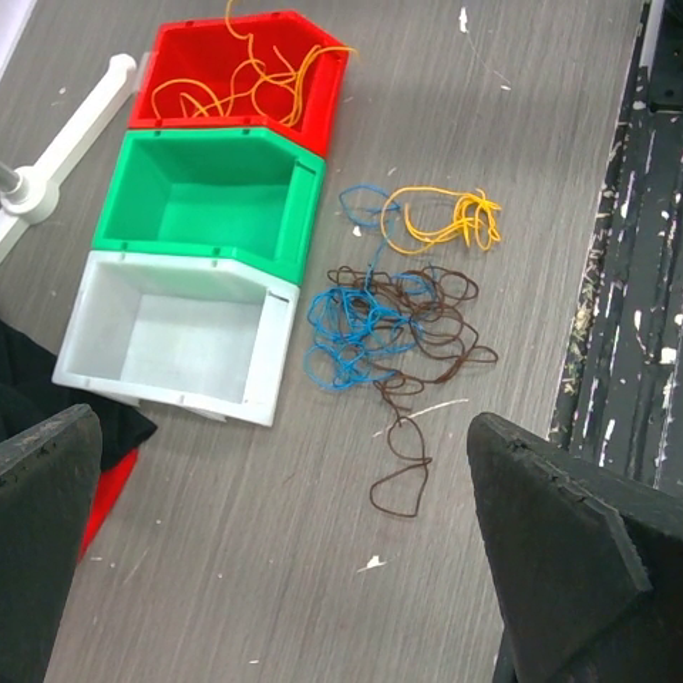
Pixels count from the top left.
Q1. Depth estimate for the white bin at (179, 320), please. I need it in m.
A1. The white bin at (179, 320) appears at a camera distance of 0.579 m.

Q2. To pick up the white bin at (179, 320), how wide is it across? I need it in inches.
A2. The real width of the white bin at (179, 320) is roughly 4.6 in.

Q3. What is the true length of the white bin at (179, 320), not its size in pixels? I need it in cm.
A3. The span of the white bin at (179, 320) along its longest direction is 18.3 cm.

